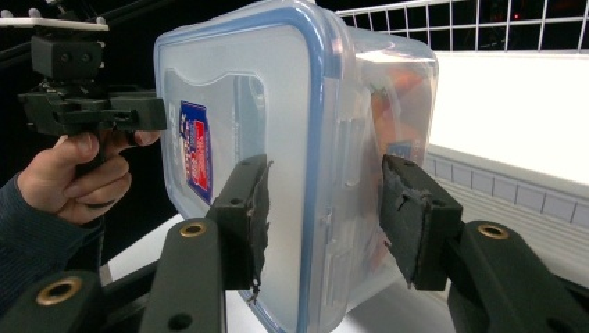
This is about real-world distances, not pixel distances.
Any idea how far pixel <324, 186> is from pixel <523, 217>? Roughly is fine.
Answer:
Around 365 mm.
Pixel <175, 52> from pixel <129, 101>, distance? Roughly is fine.
Answer:
Around 48 mm.
For my depth test, please say which of pixel <122, 125> and pixel <306, 240> is the farther object.
Answer:
Pixel <122, 125>.
Which is closest to the camera between pixel <175, 52> and pixel <523, 217>?
Answer:
Pixel <175, 52>.
Which is more close to camera, pixel <324, 186> or pixel <129, 101>?
Answer:
Pixel <324, 186>.
camera to pixel <131, 103> distance pls
Roughly is fine.
Answer:
Around 211 mm.
